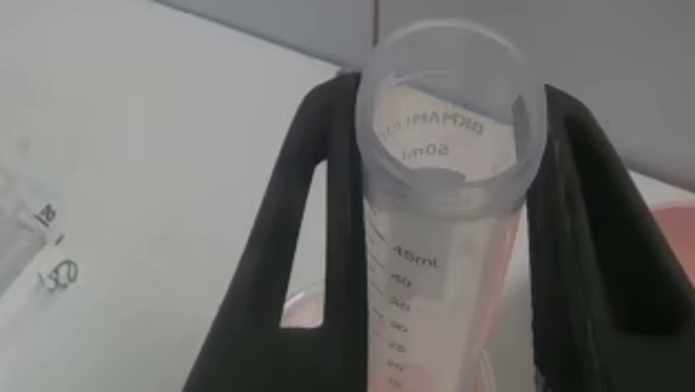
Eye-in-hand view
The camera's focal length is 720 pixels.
Q: How far away from the viewer does the tube sit? Use cm. Write "none" for anything that's not in the picture.
A: 12.1 cm
Q: Say the depth of the spot at pixel (18, 67). Use cm.
A: 45.6 cm
